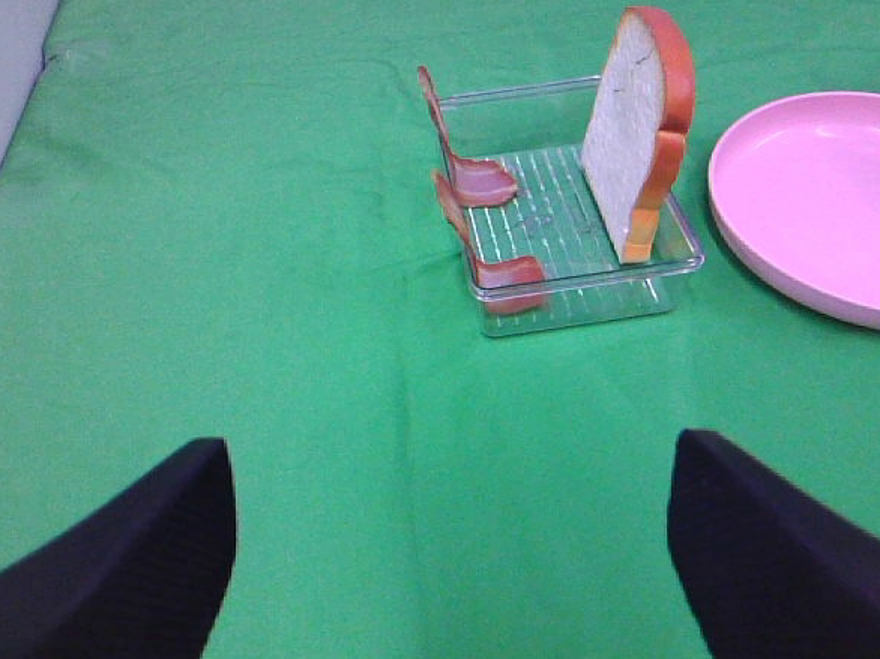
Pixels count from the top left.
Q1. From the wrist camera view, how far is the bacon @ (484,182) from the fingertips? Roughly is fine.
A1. Roughly 42 cm

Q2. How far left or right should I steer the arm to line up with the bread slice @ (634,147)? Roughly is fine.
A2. 11 cm to the right

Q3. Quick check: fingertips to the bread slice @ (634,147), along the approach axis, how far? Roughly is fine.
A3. Roughly 32 cm

